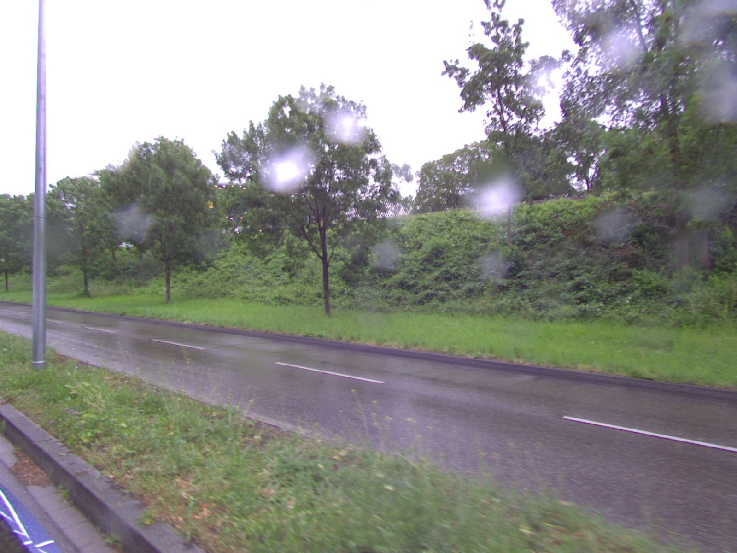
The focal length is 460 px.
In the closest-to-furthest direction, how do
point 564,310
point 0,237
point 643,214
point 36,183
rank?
point 36,183 → point 564,310 → point 643,214 → point 0,237

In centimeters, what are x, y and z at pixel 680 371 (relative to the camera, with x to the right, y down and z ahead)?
(542, 160, 796)

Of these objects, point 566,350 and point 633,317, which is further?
point 633,317

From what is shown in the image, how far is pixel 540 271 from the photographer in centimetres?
1905

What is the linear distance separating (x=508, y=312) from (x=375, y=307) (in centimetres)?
646

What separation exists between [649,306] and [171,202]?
26.4 meters

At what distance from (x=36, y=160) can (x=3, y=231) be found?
50.8 m

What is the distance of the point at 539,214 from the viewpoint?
23812 mm

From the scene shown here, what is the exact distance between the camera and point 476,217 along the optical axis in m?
26.8

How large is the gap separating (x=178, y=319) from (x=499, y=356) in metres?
15.1

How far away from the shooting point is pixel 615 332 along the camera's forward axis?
12.9 meters

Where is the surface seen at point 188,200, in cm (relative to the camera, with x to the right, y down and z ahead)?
(-1054, -432, 2701)

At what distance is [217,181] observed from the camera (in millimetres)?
28606

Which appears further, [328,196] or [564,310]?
[328,196]

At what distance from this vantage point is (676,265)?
16.6 meters

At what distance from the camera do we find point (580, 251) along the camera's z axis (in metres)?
19.3

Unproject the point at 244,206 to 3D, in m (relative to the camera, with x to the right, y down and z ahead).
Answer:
(-4.54, -2.48, 16.84)

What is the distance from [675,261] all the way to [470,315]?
7.71 metres

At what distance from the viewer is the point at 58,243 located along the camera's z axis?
3663cm

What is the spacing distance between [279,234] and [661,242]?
1467 cm

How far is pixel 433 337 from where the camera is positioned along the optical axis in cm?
1201

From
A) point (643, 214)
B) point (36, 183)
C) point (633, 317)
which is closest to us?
point (36, 183)

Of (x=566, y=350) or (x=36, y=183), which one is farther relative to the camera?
(x=566, y=350)
